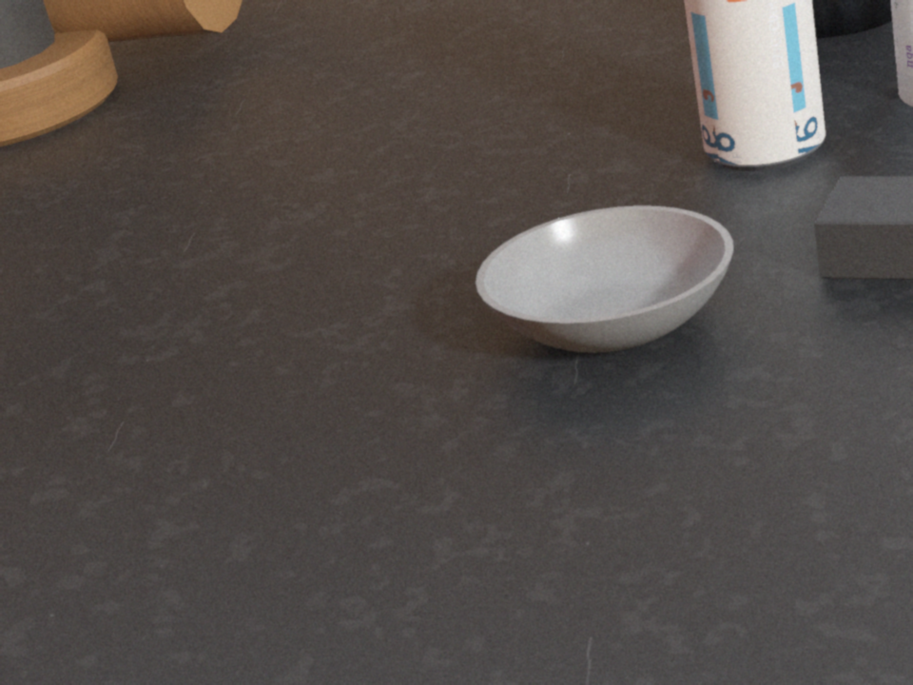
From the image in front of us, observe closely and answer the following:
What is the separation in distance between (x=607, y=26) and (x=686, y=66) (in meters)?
0.090

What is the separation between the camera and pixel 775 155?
32.63 inches

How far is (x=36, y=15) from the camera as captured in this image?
1.070 meters

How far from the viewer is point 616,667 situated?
548 millimetres

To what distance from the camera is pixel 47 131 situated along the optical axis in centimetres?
105.8

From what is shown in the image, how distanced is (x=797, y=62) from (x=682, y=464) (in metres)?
0.248

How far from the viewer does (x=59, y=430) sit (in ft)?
2.430

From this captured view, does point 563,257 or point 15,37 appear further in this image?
point 15,37

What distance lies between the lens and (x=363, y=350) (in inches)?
29.67

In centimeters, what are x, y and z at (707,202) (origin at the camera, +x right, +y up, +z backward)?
(10.6, 5.9, -81.8)

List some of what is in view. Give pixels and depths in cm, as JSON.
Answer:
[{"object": "bowl", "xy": [606, 276], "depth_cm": 75.9}]

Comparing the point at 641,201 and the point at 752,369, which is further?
the point at 641,201

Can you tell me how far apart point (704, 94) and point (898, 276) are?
0.149 meters

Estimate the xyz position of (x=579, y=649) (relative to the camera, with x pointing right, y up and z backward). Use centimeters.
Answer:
(3.6, -8.9, -55.8)

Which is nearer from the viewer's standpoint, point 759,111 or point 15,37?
point 759,111

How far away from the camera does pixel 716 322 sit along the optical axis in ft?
2.364

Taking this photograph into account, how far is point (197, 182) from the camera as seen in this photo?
95.0 cm

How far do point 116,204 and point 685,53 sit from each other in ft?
0.973
